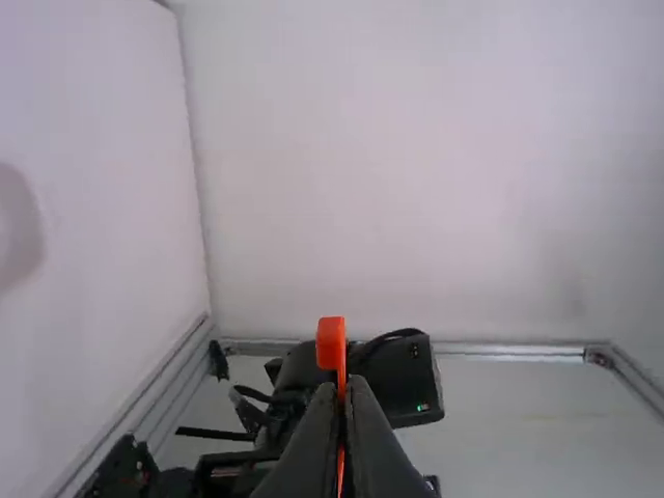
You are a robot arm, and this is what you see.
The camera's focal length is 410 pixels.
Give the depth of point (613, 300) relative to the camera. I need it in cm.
~96 centimeters
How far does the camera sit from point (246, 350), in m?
~1.05 meters
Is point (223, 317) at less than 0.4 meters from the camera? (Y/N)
N
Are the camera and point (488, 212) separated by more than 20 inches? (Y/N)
Y
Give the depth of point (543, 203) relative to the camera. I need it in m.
~0.90 meters
